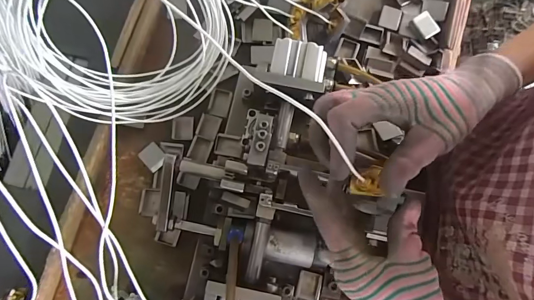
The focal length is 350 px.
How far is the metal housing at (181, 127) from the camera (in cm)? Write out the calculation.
Endpoints: (182, 116), (182, 140)
True size ≈ 3.1 cm
Apparent size = 140 − 116 = 24 px
Depth = focal length × true size ÷ apparent size = 350 × 3.1 ÷ 24 = 45.2 cm
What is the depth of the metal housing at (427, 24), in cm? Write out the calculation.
Endpoints: (418, 14), (433, 36)
True size ≈ 3.4 cm
Apparent size = √((433 − 418)² + (36 − 14)²) = 27 px
Depth = focal length × true size ÷ apparent size = 350 × 3.4 ÷ 27 = 44.1 cm
